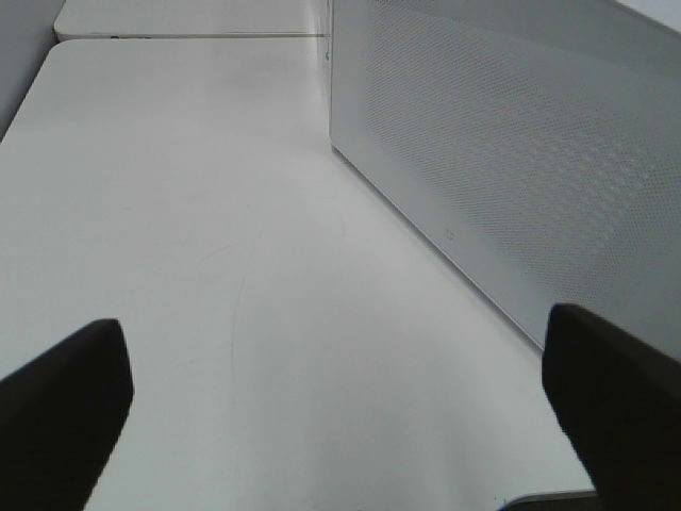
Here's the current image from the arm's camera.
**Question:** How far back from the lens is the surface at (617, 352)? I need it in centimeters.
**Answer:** Estimated at 9.5 centimeters.

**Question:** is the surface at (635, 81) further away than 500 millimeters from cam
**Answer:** No.

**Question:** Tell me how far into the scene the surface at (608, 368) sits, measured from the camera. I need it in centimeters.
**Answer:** 9.8 centimeters from the camera.

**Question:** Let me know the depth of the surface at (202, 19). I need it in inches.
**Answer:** It's about 28.8 inches away.

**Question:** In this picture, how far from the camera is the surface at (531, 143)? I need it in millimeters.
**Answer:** Its depth is about 321 millimeters.

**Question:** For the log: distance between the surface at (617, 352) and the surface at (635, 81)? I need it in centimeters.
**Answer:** 20.4 centimeters

